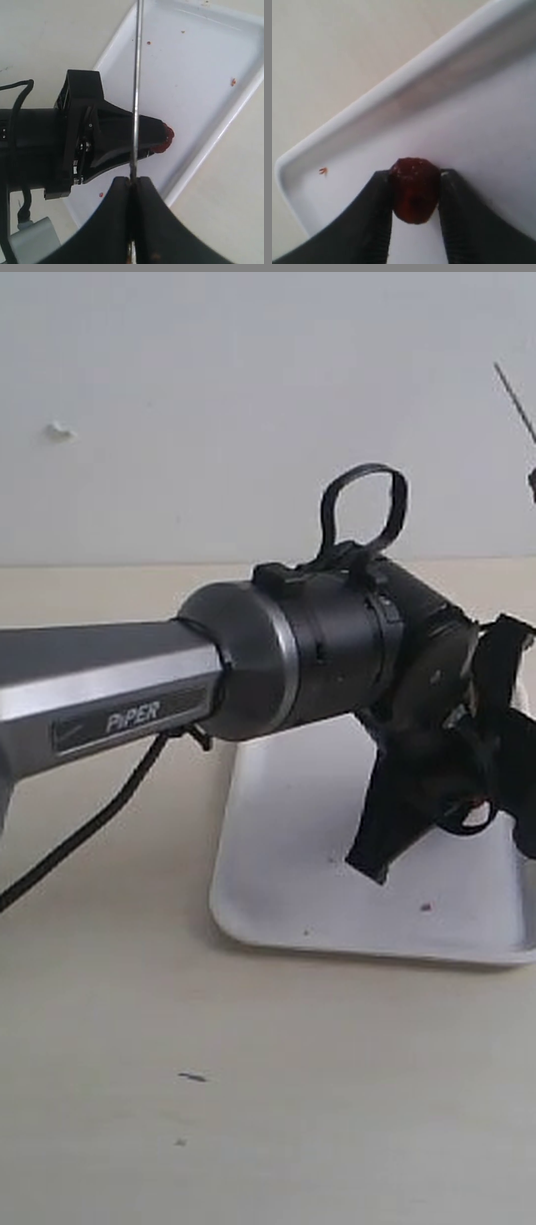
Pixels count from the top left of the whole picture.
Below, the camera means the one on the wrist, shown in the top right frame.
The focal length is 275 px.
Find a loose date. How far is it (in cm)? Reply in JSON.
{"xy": [413, 190], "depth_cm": 11.1}
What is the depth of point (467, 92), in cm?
10.3
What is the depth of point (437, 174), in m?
0.12
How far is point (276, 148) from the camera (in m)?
0.21
